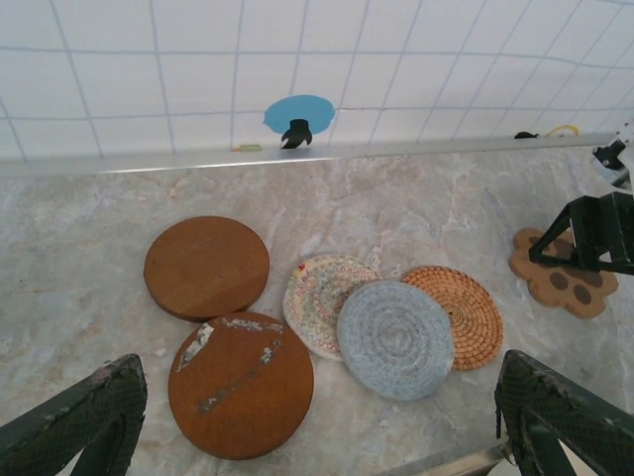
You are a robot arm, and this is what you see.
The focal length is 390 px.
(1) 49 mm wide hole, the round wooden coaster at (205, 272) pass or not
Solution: no
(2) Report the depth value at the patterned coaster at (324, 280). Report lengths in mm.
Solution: 366
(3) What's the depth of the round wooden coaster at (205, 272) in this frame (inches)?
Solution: 14
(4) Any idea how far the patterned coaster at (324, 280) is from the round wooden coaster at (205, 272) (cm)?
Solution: 11
